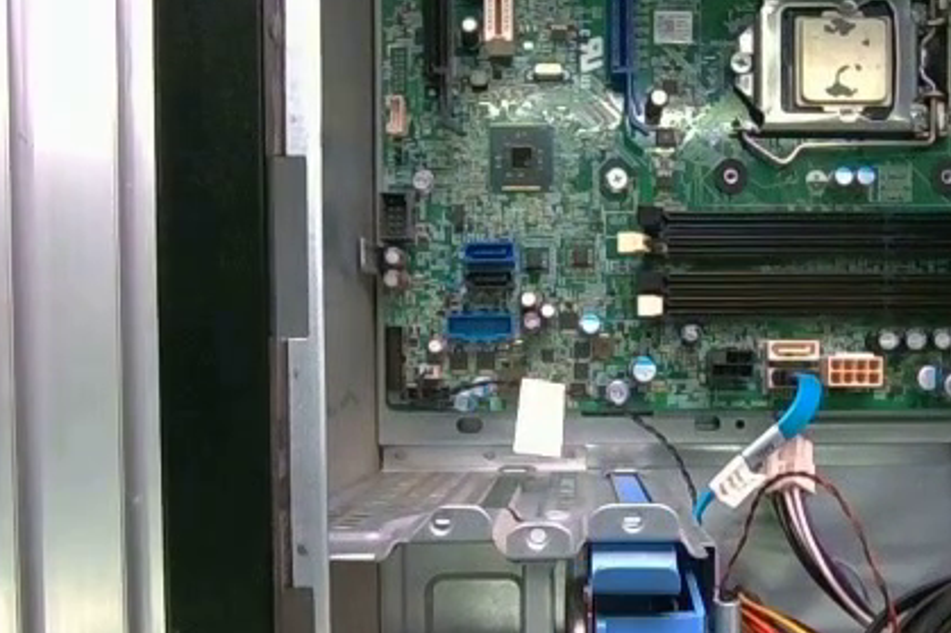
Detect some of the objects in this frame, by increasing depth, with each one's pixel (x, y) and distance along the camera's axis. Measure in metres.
- blue plastic latch: [616, 568]; 0.164 m
- silver metal panel: [525, 513]; 0.182 m

